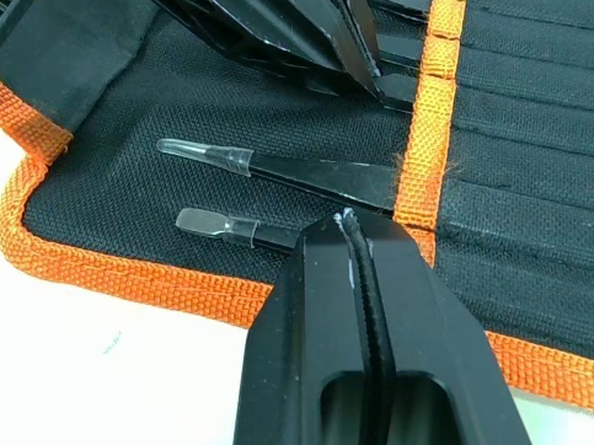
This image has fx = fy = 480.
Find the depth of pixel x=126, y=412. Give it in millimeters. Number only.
100
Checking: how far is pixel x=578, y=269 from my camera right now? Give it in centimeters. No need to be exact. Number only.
10
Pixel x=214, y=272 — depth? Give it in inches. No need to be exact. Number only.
4
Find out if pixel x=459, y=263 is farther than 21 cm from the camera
no
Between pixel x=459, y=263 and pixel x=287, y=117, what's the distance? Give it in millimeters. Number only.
56
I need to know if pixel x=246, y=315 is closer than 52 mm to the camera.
no
